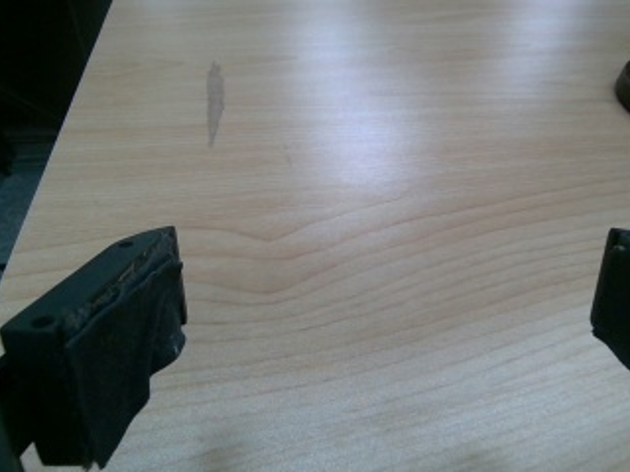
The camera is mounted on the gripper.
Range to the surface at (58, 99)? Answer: 129.7 centimetres
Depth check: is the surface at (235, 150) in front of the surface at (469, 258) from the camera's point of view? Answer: no
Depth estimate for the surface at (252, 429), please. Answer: 11.8 centimetres
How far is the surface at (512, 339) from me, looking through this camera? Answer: 13.6 centimetres
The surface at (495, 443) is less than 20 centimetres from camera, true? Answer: yes
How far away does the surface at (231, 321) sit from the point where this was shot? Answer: 14.2 centimetres
